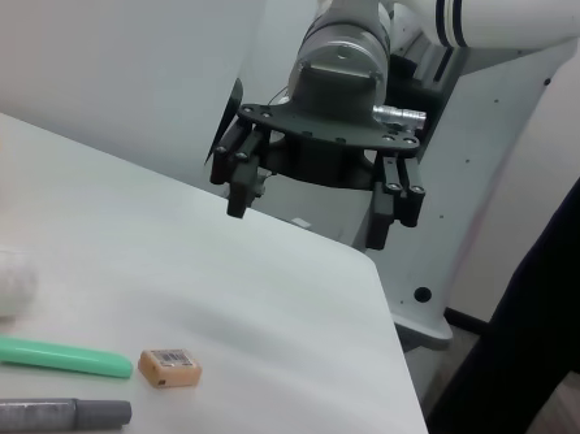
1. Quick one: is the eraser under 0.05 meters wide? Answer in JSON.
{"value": true}
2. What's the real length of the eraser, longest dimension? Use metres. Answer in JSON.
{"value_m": 0.038}
